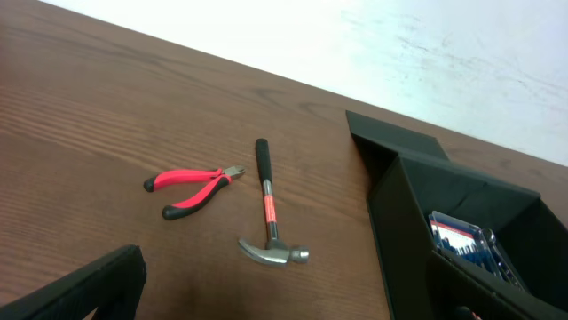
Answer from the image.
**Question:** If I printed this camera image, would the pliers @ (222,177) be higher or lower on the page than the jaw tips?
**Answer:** In the camera image, the pliers @ (222,177) appears higher than the jaw tips.

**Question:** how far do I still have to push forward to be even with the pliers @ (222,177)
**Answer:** Ignoring sideways offset, the pliers @ (222,177) is ahead of the fingertips along the approach axis by 20.5 cm.

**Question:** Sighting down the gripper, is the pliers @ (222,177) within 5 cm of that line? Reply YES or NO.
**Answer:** NO

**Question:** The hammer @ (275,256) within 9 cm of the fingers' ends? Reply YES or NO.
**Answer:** NO

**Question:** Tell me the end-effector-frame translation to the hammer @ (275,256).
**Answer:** In the end effector's own frame, reaching the hammer @ (275,256) takes a move of 0.9 cm to the left, 12.3 cm down and 12.8 cm forward.

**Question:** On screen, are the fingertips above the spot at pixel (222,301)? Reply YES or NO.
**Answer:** YES.

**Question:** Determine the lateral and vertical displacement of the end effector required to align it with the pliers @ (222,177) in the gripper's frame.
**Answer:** The alignment correction needed for the pliers @ (222,177) in the gripper frame is 7.0 cm to the left and 8.3 cm down.

